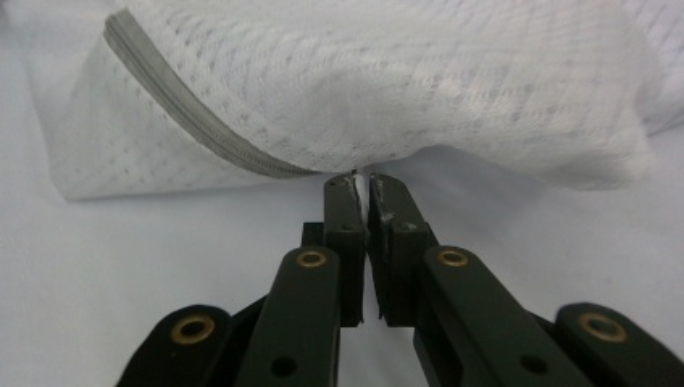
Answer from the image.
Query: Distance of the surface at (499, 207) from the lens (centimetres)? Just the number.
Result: 11.9
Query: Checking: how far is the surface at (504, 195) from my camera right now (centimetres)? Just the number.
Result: 12.0
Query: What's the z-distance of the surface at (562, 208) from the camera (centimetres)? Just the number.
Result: 11.5
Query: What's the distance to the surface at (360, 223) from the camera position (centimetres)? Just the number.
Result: 8.0
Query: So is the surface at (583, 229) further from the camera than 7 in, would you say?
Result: No
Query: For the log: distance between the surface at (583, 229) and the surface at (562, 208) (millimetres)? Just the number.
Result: 9
